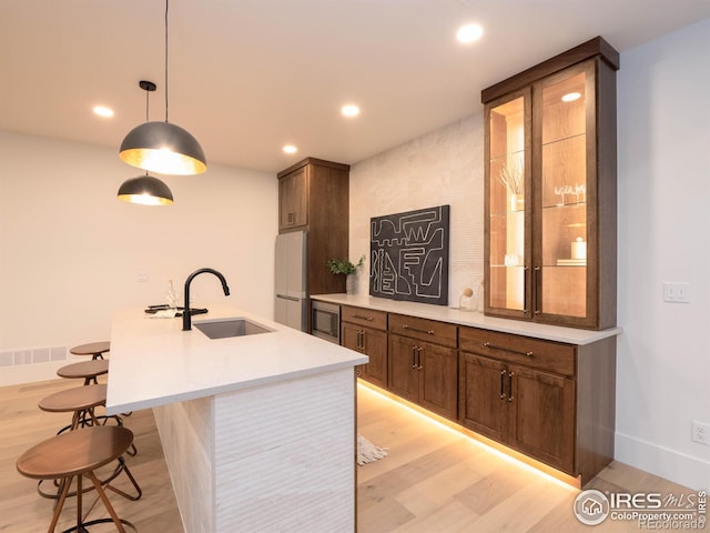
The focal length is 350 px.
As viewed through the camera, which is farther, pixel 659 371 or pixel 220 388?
pixel 659 371

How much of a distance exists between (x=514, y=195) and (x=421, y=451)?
2010 millimetres

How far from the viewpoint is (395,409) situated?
322cm

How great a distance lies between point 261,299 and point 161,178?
209 centimetres

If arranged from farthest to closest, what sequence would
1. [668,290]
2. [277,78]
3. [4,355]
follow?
[4,355] → [277,78] → [668,290]

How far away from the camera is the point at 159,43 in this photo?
7.19 feet

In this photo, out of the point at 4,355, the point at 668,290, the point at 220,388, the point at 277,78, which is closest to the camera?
the point at 220,388

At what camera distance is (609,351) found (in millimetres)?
2232

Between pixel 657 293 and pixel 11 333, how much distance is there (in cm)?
582

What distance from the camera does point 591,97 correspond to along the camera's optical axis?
216cm

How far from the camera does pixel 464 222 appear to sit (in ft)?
10.9

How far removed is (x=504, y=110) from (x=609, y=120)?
0.73 metres

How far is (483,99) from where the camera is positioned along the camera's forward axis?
2756 mm

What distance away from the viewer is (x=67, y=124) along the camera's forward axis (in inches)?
137

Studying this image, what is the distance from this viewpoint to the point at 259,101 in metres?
2.97

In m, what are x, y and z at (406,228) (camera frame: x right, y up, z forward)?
(0.58, 0.43, 3.90)

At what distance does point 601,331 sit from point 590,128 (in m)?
1.26

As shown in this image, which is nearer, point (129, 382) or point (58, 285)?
point (129, 382)

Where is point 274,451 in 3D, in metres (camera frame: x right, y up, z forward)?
(-0.31, -0.70, 1.32)

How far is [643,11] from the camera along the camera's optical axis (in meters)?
1.90

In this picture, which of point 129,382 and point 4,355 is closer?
point 129,382

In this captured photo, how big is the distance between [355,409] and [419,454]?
46.8 inches

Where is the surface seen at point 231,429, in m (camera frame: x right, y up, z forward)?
(-0.44, -0.58, 1.23)
